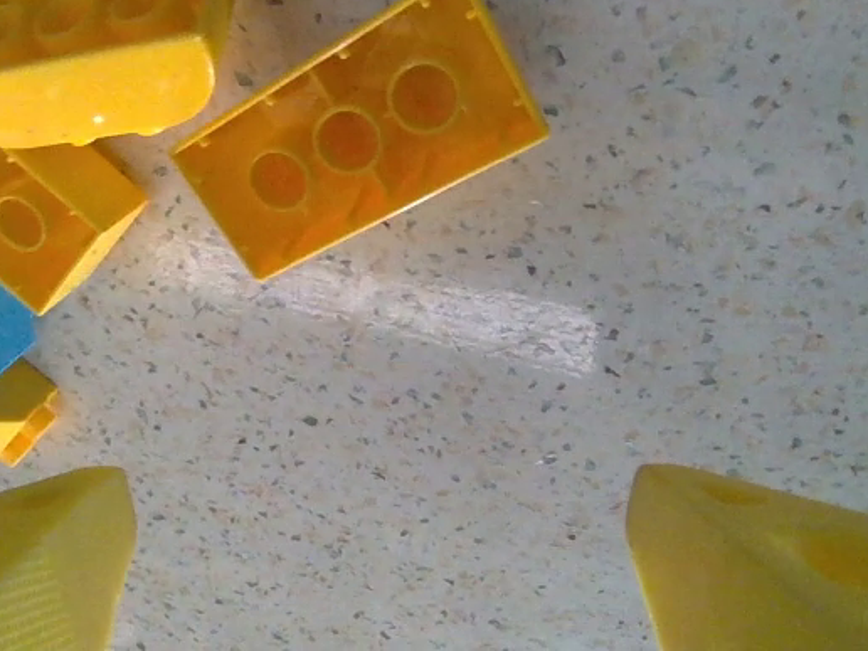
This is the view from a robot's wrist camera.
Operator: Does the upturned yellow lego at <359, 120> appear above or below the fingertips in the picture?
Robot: above
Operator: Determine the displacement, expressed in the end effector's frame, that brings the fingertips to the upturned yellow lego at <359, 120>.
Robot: 3 mm left / 41 mm up / 48 mm forward
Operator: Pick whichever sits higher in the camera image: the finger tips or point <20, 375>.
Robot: point <20, 375>
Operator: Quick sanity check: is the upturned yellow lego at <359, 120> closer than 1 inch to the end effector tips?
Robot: no
